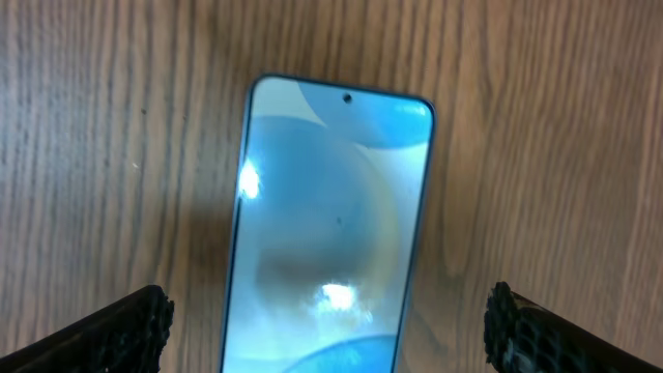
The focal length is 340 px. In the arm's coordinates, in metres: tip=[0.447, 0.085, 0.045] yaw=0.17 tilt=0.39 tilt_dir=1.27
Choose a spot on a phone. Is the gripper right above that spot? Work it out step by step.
Phone: pixel (326, 228)
Spot straight below the gripper: (309, 255)
Error right in the picture ~ 0.007 m
Error up in the picture ~ 0.012 m
Picture right, in the arm's axes = (cos(yaw), sin(yaw)) = (cos(0.17), sin(0.17)) = (0.986, 0.169)
Picture up, in the arm's axes = (-sin(yaw), cos(yaw)) = (-0.169, 0.986)
Move = error right * picture right + error up * picture up = 0.007 * (0.986, 0.169) + 0.012 * (-0.169, 0.986) = (0.005, 0.013) m
Goal = tip + move = (0.447, 0.085) + (0.005, 0.013) = (0.452, 0.098) m
Distance to move = sqrt(0.005**2 + 0.013**2) = 0.014 m
Lined up (within 0.02 m)? 0.014 < 0.02, so yes
